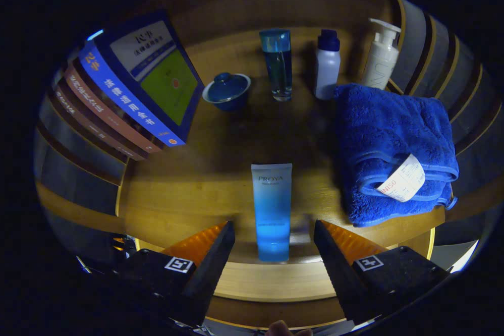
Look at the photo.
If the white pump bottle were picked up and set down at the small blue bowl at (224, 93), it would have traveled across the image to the left.
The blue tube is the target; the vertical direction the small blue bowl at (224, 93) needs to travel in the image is down.
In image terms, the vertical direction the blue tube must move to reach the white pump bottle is up.
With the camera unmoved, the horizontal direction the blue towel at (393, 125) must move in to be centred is left.
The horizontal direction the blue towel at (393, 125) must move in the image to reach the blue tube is left.
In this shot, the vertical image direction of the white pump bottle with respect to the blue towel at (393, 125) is up.
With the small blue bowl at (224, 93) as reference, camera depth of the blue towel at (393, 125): closer.
